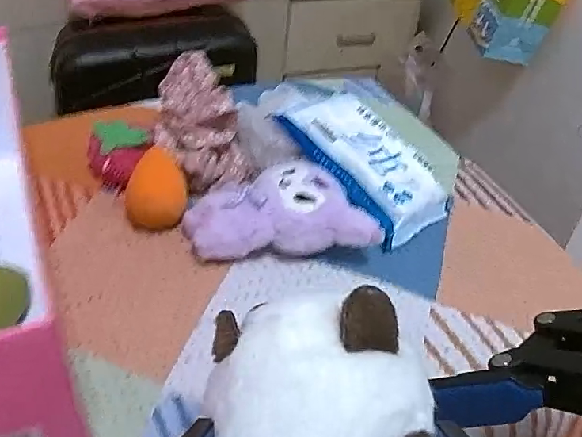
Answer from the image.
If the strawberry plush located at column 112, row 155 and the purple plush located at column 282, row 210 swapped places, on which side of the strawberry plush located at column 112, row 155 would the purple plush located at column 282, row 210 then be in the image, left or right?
left
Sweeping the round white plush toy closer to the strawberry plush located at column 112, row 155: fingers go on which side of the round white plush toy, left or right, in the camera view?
right
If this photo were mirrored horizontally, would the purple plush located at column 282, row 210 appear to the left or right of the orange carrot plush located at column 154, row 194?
left
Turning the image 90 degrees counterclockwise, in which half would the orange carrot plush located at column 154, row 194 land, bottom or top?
bottom
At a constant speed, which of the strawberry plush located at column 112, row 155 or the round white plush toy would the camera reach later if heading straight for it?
the strawberry plush
